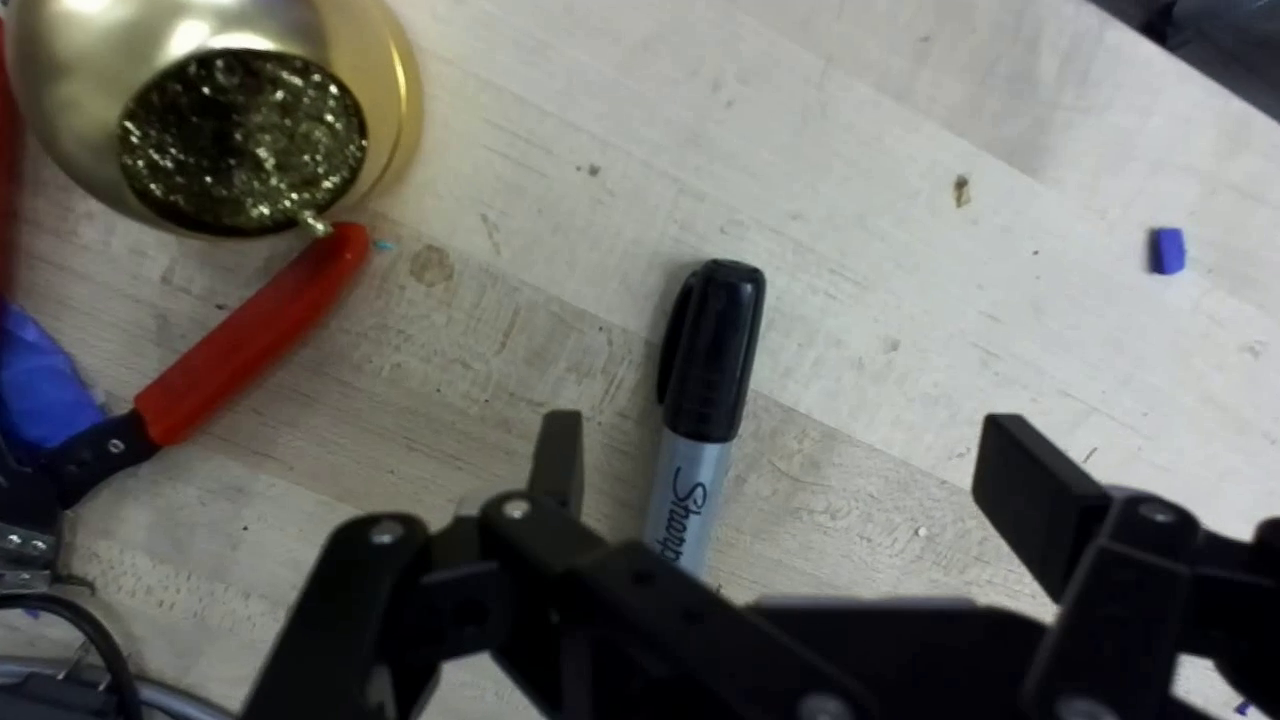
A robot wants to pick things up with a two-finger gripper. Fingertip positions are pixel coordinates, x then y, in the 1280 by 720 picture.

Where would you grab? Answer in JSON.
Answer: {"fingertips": [[616, 395], [768, 415]]}

